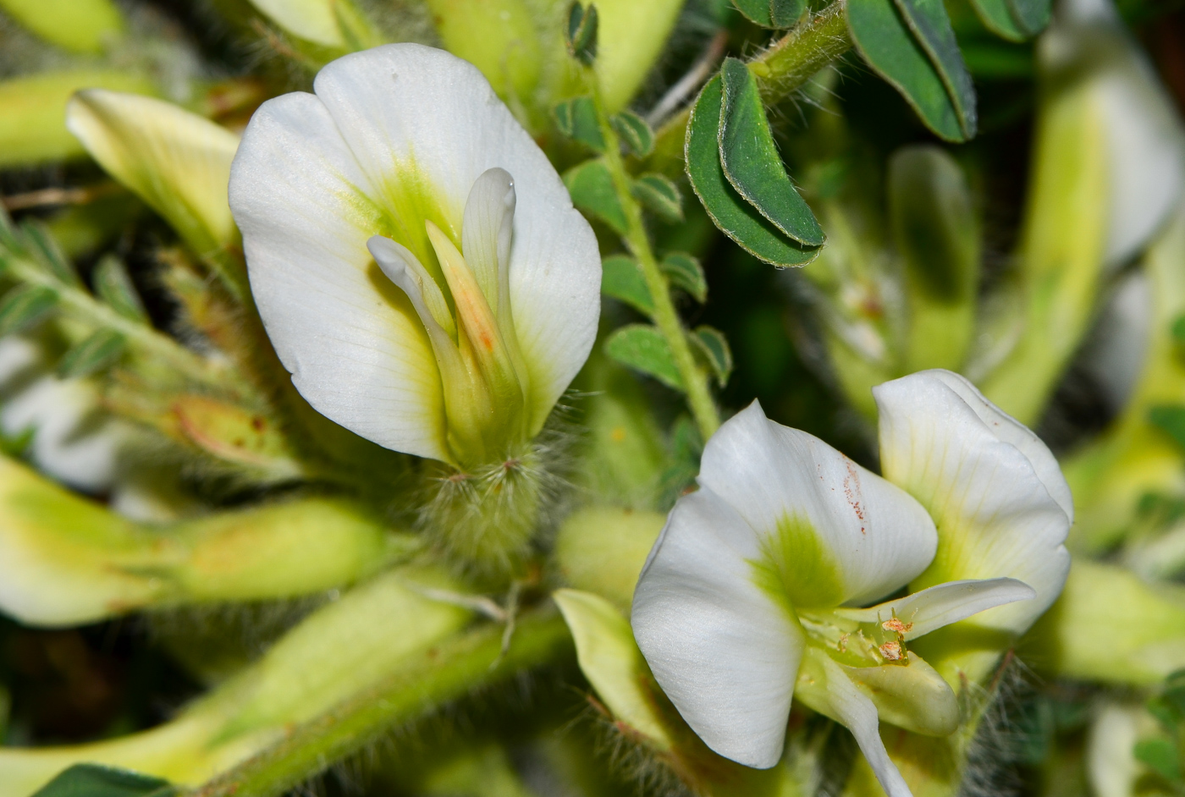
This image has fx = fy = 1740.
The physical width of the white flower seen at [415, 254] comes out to 1.7 cm.
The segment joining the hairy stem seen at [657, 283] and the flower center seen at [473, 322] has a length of 1.3 cm.
